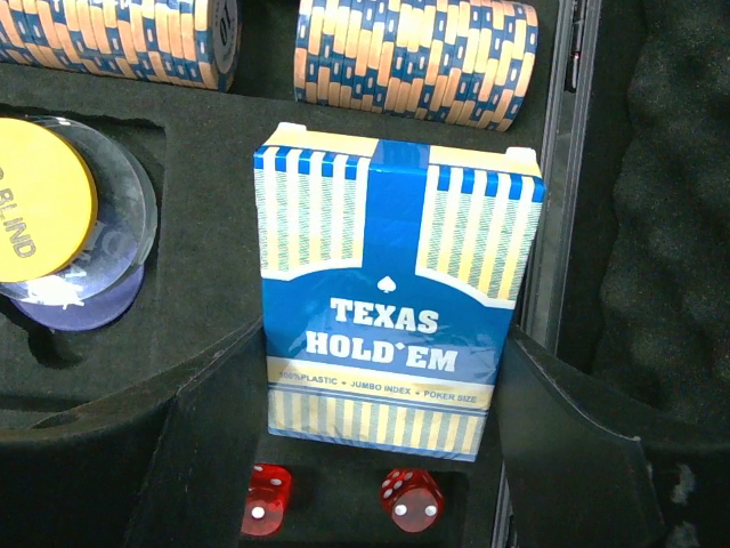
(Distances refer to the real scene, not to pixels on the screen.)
The Euclidean distance from point [211, 65] to point [507, 322] measures 11.0 centimetres.
The Euclidean distance from point [651, 493] to point [623, 313] measures 11.7 centimetres.
The Euclidean distance from point [242, 394] to point [671, 220] measures 13.1 centimetres.
The photo places point [671, 220] at a depth of 14.3 centimetres.
